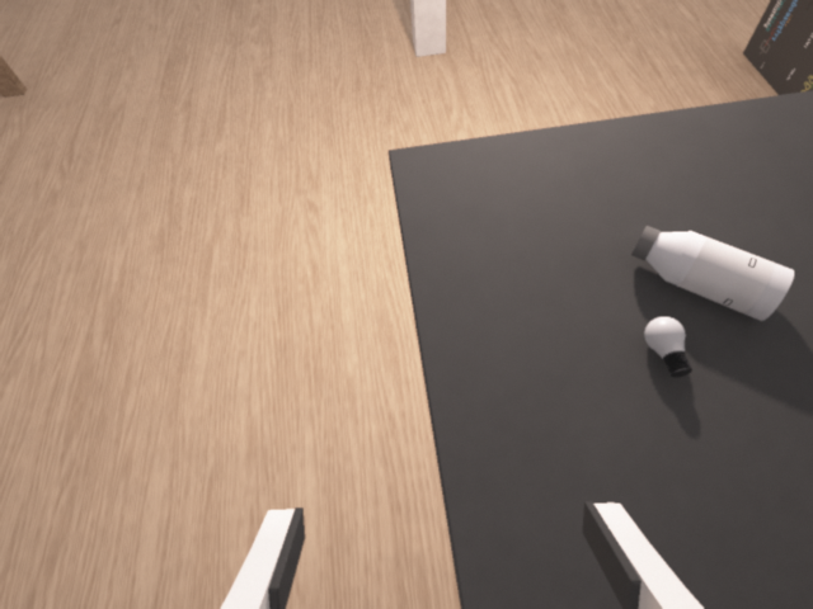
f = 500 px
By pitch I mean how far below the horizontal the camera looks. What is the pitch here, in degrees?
around 58 degrees
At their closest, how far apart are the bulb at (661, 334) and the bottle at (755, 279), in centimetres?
around 4.0 centimeters
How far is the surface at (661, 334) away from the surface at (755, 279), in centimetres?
around 9.0 centimeters
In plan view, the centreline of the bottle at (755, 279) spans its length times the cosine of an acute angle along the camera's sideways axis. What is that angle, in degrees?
around 34 degrees
